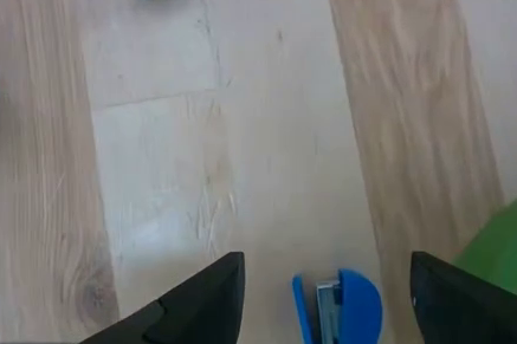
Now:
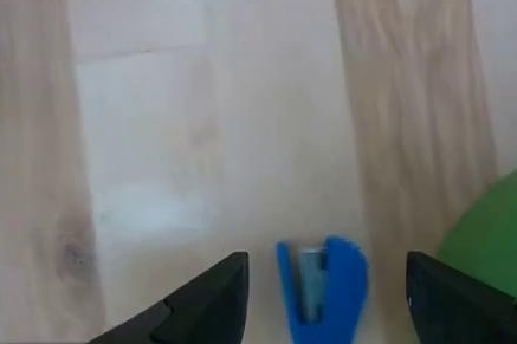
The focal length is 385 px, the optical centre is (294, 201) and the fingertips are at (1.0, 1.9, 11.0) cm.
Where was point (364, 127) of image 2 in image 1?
[371, 159]
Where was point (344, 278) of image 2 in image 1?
[359, 311]
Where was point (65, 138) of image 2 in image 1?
[83, 182]
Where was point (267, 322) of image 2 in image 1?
out of view
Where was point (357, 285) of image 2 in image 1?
[372, 319]
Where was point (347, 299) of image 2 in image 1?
[364, 332]
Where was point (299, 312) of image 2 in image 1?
out of view
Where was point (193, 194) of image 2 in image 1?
[208, 230]
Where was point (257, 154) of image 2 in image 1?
[270, 189]
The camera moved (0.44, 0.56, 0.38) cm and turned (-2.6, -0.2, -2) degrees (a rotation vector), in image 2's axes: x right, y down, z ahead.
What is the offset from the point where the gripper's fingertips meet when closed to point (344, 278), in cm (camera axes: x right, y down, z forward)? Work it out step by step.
Same point in image 1: (359, 311)
Lens distortion: small
Corrected for the turn = (359, 311) rotated by (2.6, 0.2, 2) degrees = (356, 295)
Shift in y = 295 − 278 = 17 px
Pixels from centre = 295 − 201 = 94 px
Depth = (focal length × move down − pixels from centre × move ahead) ÷ shift = (385 × 0.56 − 94 × 0.38) ÷ 17 = (215.6 − 35.72) ÷ 17 = 179.88 ÷ 17 = 10.6 cm
Right of the camera = (x − centre x) × depth ÷ focal length = (344 − 294) × 10.6 ÷ 385 = 1.4 cm
Down from the camera = (y − centre y) × depth ÷ focal length = (278 − 201) × 10.6 ÷ 385 = 2.1 cm
Offset = (right, down, depth) − fingertips = (1.4, 2.1, 10.6) − (1.0, 1.9, 11.0) = (0.4, 0.2, -0.4) cm
Between the fingers? yes
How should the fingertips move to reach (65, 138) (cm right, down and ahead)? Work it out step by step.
Same point in image 1: (83, 182)
Lens distortion: small
Corrected for the turn = (83, 182) rotated by (2.6, 0.2, 2) degrees = (85, 157)
Shift in x = 85 − 65 = 20 px
Pixels from centre = 85 − 294 = -209 px
Depth = (focal length × move right − pixels from centre × move ahead) ÷ shift = (385 × 0.44 − (-209) × 0.38) ÷ 20 = (169.4 − (-79.42)) ÷ 20 = 248.82 ÷ 20 = 12.4 cm
Right of the camera = (x − centre x) × depth ÷ focal length = (65 − 294) × 12.4 ÷ 385 = -7.4 cm
Down from the camera = (y − centre y) × depth ÷ focal length = (138 − 201) × 12.4 ÷ 385 = -2.0 cm
Offset = (right, down, depth) − fingertips = (-7.4, -2.0, 12.4) − (1.0, 1.9, 11.0) = (-8.4, -3.9, 1.4) cm
Between the fingers? no
